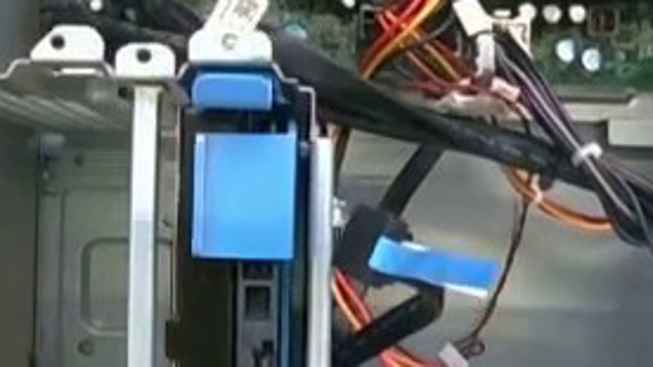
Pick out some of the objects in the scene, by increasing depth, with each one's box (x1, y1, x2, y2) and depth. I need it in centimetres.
1. blue plastic latch: [369, 237, 499, 296]; 17.9 cm
2. blue plastic latch: [192, 71, 274, 111]; 19.4 cm
3. blue plastic latch: [192, 130, 298, 260]; 19.8 cm

